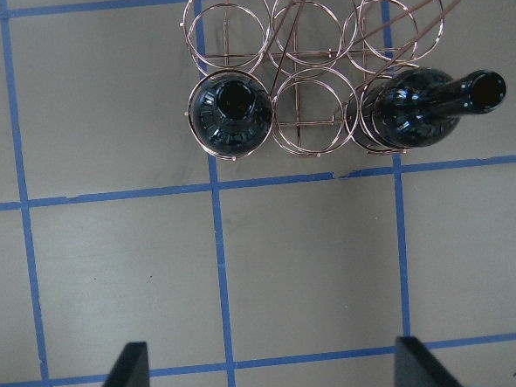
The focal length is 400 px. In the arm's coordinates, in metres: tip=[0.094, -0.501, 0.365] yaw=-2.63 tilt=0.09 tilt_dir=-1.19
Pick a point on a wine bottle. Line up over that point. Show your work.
Wine bottle: pixel (409, 112)
Going straight down, the gripper lands at: (246, 241)
Offset right in the image ≈ 0.140 m
Offset up in the image ≈ 0.130 m
Image right, in the arm's axes = (cos(yaw), sin(yaw)) = (cos(-2.63), sin(-2.63)) = (-0.872, -0.490)
Image up, in the arm's axes = (-sin(yaw), cos(yaw)) = (0.490, -0.872)
Move = offset right × image right + offset up × image up = 0.140 × (-0.872, -0.490) + 0.130 × (0.490, -0.872) = (-0.058, -0.182) m
New position = tip + move = (0.094, -0.501) + (-0.058, -0.182) = (0.036, -0.683) m
Length of the move = √((-0.058)² + (-0.182)²) = 0.191 m
Lined up before the move (within 0.02 m)? 0.191 ≥ 0.02, so no
